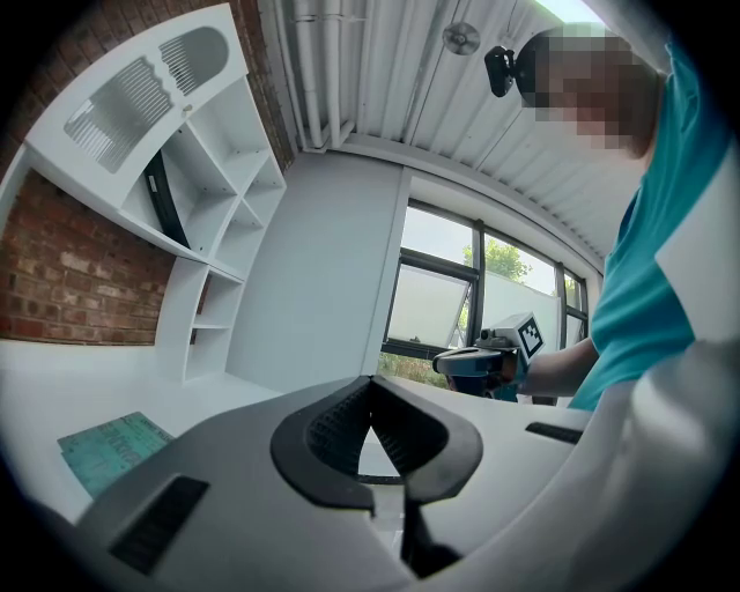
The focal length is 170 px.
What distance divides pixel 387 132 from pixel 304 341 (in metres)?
1.98

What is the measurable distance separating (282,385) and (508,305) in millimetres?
2282

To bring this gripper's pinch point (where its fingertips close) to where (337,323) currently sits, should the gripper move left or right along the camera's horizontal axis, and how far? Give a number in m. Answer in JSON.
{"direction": "left", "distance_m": 0.214}

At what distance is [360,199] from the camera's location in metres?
1.35

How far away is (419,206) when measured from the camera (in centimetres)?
174.5

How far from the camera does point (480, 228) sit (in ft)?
5.66

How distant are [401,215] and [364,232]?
1.186ft

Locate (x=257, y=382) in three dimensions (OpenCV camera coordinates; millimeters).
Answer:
(-754, 605, 996)

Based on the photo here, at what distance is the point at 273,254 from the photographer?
1180mm

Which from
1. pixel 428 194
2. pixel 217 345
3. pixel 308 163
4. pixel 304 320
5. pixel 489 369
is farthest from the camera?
pixel 428 194

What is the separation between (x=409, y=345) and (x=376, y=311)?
49.1 cm

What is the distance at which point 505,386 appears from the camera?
0.726 feet

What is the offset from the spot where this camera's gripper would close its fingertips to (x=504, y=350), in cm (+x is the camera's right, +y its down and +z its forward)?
(21.3, 4.0, 12.3)

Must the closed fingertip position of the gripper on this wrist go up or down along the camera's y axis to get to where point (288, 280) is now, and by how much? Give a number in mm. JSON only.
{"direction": "up", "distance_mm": 144}

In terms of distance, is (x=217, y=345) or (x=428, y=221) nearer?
(x=217, y=345)

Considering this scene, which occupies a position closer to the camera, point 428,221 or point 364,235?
point 364,235

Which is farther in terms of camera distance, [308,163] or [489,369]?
[308,163]

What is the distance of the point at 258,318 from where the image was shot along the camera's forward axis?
1083 millimetres

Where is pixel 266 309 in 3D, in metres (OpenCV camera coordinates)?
(-0.699, 0.110, 1.100)

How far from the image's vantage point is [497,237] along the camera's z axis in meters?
1.80

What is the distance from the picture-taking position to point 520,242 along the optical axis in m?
1.84

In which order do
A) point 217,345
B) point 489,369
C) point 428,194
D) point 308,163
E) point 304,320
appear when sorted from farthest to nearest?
point 428,194 → point 308,163 → point 304,320 → point 217,345 → point 489,369

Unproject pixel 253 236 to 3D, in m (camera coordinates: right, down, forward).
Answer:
(-0.644, -0.321, 0.856)

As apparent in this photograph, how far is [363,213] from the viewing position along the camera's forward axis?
1.32 metres

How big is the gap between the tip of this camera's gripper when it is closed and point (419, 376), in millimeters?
1563

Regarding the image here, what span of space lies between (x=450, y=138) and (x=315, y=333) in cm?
206.2

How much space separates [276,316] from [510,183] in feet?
8.61
